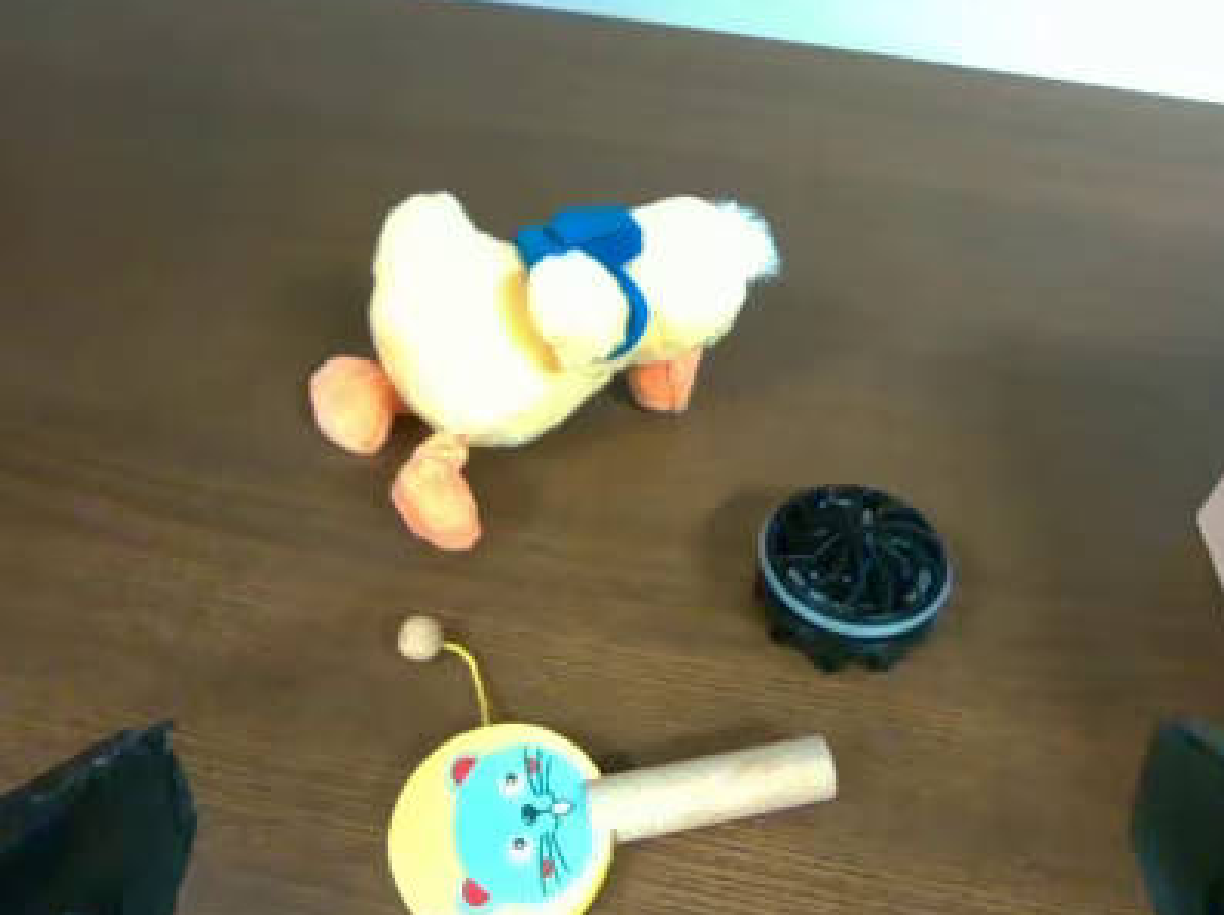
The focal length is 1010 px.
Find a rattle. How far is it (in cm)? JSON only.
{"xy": [513, 817], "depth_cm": 22.1}
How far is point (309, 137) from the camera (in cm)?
46.0
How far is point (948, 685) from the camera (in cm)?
26.9
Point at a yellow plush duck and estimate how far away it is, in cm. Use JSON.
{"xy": [519, 318], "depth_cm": 28.0}
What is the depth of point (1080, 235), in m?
0.446
